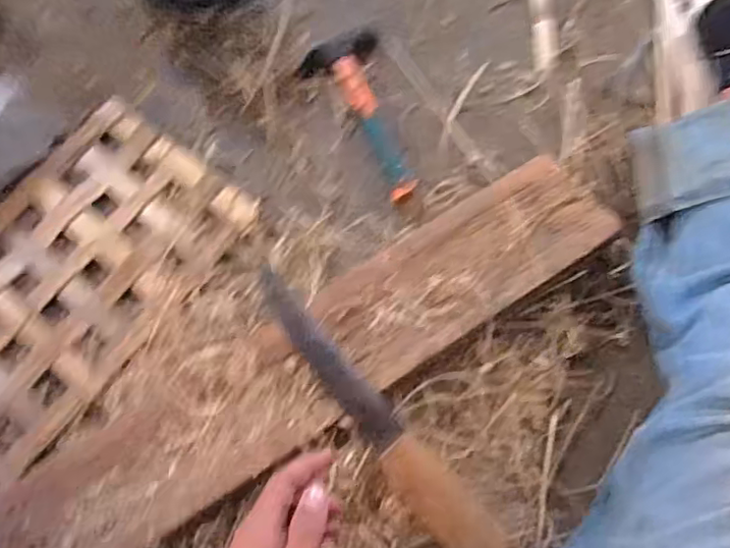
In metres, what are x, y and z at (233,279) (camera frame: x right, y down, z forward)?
(-0.129, 0.005, 0.618)

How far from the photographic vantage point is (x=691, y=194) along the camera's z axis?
55.6 centimetres

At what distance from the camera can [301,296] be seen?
2.001ft

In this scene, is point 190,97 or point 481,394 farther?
point 190,97

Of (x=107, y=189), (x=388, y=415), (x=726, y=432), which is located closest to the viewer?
(x=726, y=432)

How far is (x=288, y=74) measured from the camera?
0.70 meters

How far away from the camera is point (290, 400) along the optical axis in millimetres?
560

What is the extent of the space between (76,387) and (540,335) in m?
0.45

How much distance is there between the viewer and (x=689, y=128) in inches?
23.59

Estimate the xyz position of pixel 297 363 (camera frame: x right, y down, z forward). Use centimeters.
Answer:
(-6.0, 8.1, 56.7)

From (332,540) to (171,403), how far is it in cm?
18.9

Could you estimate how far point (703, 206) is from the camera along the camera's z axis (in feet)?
1.82

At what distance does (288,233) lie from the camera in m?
0.65

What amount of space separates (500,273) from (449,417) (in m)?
0.14

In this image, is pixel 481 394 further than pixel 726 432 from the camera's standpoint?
Yes

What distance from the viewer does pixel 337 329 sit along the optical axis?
1.885 ft

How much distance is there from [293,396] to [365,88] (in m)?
0.35

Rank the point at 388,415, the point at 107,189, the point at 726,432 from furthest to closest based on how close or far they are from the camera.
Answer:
the point at 107,189
the point at 388,415
the point at 726,432

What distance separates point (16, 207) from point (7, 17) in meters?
0.24

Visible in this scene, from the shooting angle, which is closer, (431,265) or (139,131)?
(431,265)

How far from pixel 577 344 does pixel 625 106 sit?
293mm

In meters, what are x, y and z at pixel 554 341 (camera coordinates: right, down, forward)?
(0.185, 0.066, 0.596)

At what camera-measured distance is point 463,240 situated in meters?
0.60
